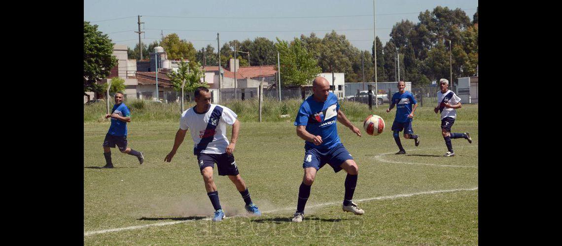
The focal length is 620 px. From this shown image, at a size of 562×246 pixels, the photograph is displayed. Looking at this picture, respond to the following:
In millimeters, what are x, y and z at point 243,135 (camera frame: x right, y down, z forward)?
(-1502, 501, 24719)

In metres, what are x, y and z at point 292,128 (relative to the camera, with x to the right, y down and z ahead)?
(0.50, 0.26, 28.14)

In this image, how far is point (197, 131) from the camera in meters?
8.29

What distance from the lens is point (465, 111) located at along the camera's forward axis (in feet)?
122

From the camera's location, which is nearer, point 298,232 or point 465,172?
point 298,232

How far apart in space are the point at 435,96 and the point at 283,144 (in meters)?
45.3

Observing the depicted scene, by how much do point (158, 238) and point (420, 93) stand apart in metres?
51.3

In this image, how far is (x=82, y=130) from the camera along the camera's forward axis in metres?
4.55

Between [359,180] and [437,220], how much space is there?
12.9 feet

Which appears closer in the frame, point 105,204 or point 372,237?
point 372,237

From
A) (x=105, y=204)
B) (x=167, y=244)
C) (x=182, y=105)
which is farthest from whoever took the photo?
(x=182, y=105)

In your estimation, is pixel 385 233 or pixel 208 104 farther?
pixel 208 104

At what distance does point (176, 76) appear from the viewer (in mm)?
72875

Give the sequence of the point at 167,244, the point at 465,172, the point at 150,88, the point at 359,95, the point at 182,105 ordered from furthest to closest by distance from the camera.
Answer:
the point at 150,88, the point at 359,95, the point at 182,105, the point at 465,172, the point at 167,244

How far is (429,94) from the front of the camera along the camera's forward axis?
61.0 m

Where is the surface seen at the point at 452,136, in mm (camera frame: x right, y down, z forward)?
(4542, 346, 16453)

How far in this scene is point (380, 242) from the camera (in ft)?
21.3

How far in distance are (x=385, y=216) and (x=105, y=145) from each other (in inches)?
347

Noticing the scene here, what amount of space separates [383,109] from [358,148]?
24.8 m

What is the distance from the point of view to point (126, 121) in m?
14.5

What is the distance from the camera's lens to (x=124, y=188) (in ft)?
37.1

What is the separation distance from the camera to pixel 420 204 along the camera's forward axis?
8.67 meters

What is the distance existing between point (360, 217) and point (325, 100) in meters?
1.56
